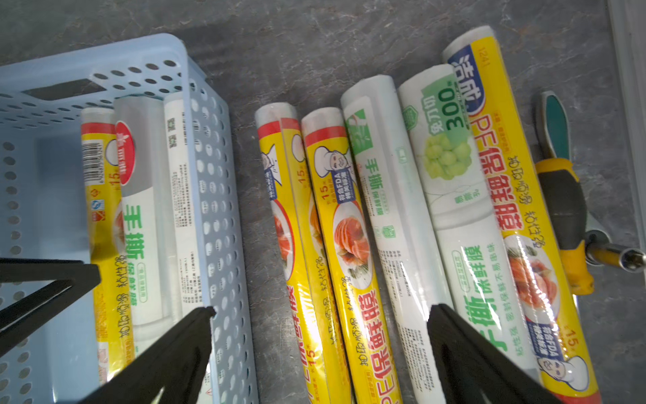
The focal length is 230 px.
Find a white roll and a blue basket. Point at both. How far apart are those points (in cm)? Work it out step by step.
White roll: at (389, 178), depth ~ 18.5 cm
Blue basket: at (52, 205), depth ~ 25.8 cm
Difference across the image ~ 36.2 cm
Depth difference = 25.8 - 18.5 = 7.3 cm
Total distance = sqrt(difference across the image**2 + depth difference**2) = sqrt(36.2**2 + 7.3**2) = 36.9 cm
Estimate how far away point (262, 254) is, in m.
0.237
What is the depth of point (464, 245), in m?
0.180
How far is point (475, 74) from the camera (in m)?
0.193
